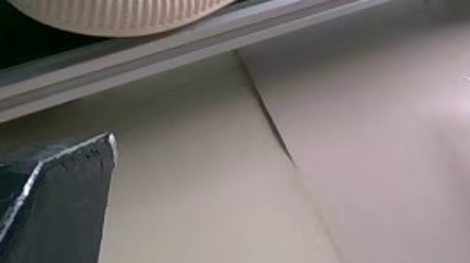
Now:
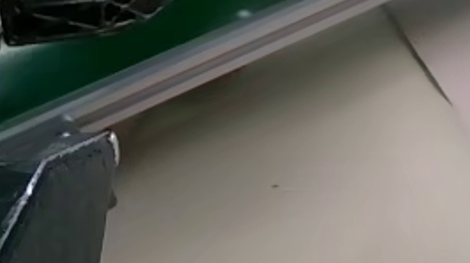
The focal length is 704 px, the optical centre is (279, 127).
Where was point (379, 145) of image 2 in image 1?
[212, 201]
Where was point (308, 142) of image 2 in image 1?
[136, 190]
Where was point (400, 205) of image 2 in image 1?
out of view
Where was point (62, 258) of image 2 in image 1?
on the gripper
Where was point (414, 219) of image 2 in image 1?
out of view
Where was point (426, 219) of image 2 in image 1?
out of view
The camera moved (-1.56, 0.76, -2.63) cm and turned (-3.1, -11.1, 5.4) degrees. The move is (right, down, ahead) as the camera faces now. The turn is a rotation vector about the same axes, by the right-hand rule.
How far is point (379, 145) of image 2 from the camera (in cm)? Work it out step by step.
In image 1: (212, 201)
Lens distortion: small
With the camera's turn undone = (212, 201) rotated by (3.1, 11.1, -5.4) degrees = (354, 162)
Disparity in x = 354 - 379 = -25 px
Pixels from centre = 354 - 279 = 75 px
Depth = (focal length × move right - pixels from centre × move ahead) / disparity = (704 × (-1.56) - 75 × (-2.63)) / (-25) = (-1098.24 - (-197.25)) / (-25) = -900.99 / (-25) = 36.0 cm
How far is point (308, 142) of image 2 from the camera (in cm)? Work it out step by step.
In image 1: (136, 190)
Lens distortion: small
With the camera's turn undone = (136, 190) rotated by (3.1, 11.1, -5.4) degrees = (279, 157)
Disparity in x = 279 - 308 = -29 px
Pixels from centre = 279 - 279 = 0 px
Depth = (focal length × move right - pixels from centre × move ahead) / disparity = (704 × (-1.56) - 0 × (-2.63)) / (-29) = (-1098.24 - 0) / (-29) = -1098.24 / (-29) = 37.9 cm
